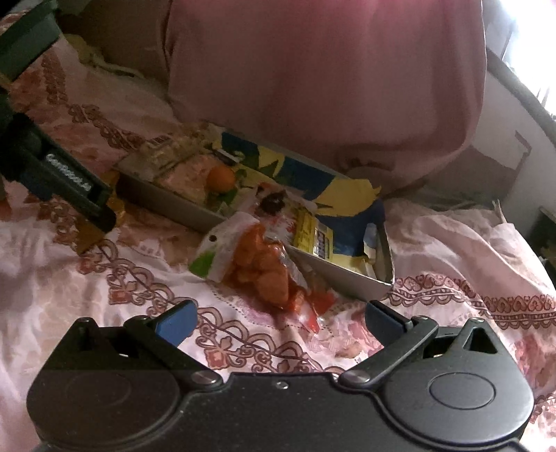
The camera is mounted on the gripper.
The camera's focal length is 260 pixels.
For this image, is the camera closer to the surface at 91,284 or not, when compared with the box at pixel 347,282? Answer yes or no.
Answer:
Yes
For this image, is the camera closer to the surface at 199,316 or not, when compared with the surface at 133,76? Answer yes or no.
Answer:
Yes
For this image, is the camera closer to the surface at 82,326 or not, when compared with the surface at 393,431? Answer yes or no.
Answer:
No
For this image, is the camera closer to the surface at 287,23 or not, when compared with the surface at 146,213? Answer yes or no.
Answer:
No
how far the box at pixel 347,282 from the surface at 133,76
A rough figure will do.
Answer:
35 inches
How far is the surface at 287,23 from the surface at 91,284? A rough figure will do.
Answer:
26 inches
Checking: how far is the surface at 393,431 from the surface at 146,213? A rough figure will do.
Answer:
12 inches
